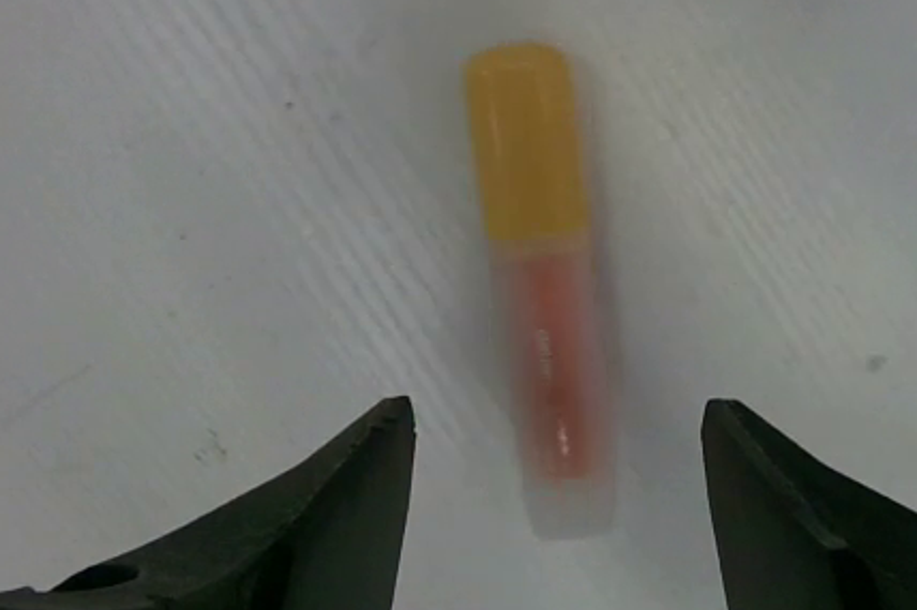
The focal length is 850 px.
Q: Quick one: fingertip distance to the orange highlighter at [521, 97] in cm? Round it. Number only.
A: 7
